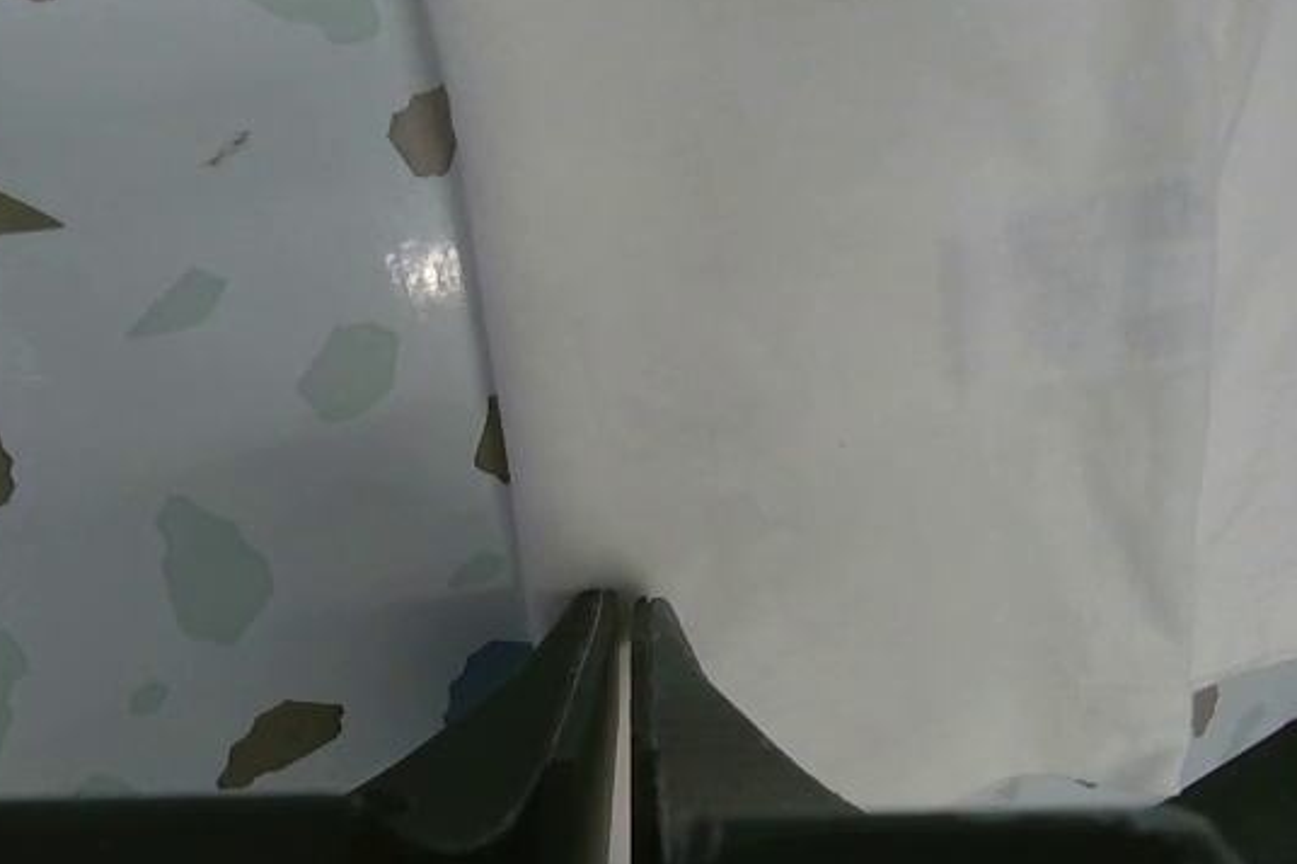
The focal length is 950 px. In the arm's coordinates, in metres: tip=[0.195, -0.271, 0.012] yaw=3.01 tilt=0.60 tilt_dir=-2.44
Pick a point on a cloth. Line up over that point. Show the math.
Cloth: at (840, 151)
Going straight down, the gripper lands at: (612, 596)
Offset right in the picture ≈ 0.037 m
Offset up in the picture ≈ 0.067 m
Picture right, in the arm's axes = (cos(yaw), sin(yaw)) = (cos(3.01), sin(3.01)) = (-0.991, 0.131)
Picture up, in the arm's axes = (-sin(yaw), cos(yaw)) = (-0.131, -0.991)
Move = offset right × picture right + offset up × picture up = 0.037 × (-0.991, 0.131) + 0.067 × (-0.131, -0.991) = (-0.045, -0.062) m
Target = tip + move = (0.195, -0.271) + (-0.045, -0.062) = (0.150, -0.333) m
Distance to move = √((-0.045)² + (-0.062)²) = 0.077 m
Lined up already (within 0.02 m)? 0.077 ≥ 0.02, so no
